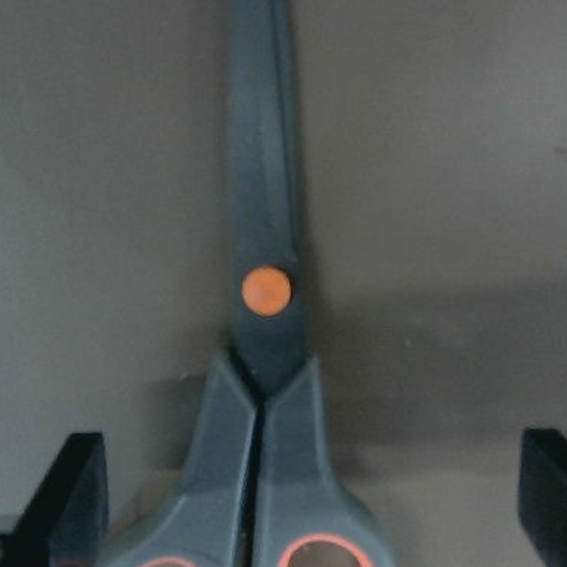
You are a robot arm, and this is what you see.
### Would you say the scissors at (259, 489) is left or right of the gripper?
left

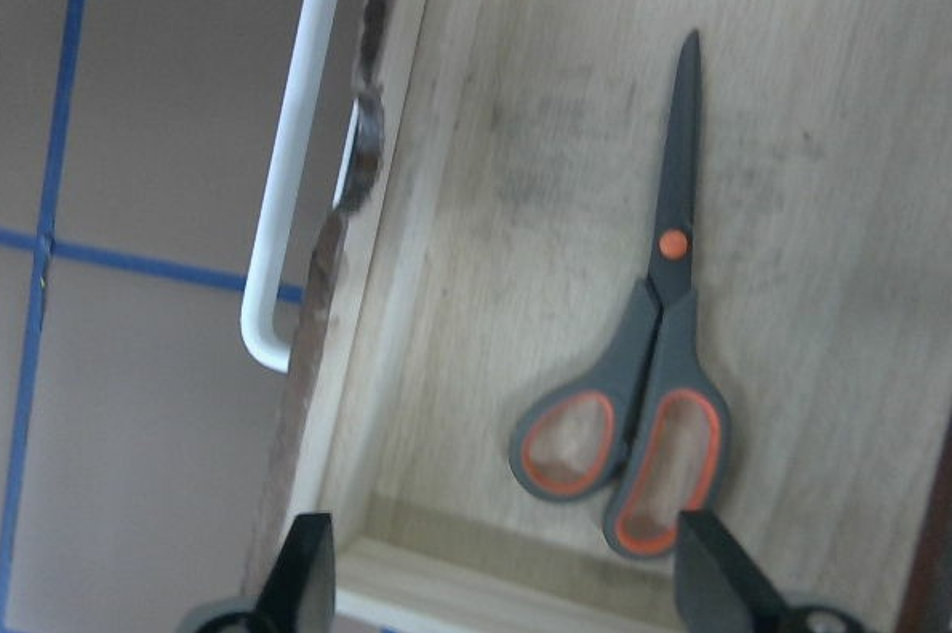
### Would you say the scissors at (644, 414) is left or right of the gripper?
right

